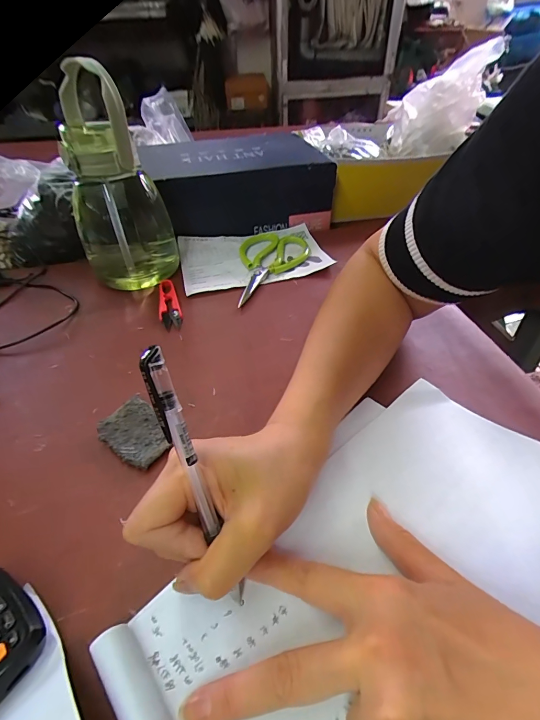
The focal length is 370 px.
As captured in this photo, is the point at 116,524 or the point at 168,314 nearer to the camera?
the point at 116,524

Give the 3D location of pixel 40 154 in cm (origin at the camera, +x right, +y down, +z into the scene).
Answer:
(-80.3, -71.8, 128.8)

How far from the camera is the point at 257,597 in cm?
22.3

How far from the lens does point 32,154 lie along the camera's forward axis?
1.280 meters

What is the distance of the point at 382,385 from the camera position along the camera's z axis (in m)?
0.342

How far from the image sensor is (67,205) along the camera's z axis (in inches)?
20.40

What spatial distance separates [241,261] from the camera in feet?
1.750

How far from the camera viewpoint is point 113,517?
0.877ft

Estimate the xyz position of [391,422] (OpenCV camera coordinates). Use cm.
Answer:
(10.2, 5.3, 31.1)

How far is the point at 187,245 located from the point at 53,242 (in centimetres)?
19.1

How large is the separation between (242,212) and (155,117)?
0.998ft

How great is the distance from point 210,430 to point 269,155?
0.488 metres

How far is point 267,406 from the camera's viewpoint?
342 mm

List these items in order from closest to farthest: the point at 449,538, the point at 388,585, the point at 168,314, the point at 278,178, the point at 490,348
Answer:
the point at 388,585 < the point at 449,538 < the point at 490,348 < the point at 168,314 < the point at 278,178

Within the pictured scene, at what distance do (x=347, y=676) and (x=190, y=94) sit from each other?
2519mm

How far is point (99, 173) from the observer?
1.349 feet

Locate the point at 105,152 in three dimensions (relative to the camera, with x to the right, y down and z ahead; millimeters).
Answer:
(-181, -229, 406)

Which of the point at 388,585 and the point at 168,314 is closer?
the point at 388,585

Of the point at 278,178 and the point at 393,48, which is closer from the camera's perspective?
the point at 278,178

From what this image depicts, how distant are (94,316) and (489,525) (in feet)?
1.459

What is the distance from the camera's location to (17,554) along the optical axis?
0.247 meters

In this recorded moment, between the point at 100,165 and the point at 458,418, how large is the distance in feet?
1.463

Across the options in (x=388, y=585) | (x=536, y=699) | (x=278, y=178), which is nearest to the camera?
(x=536, y=699)
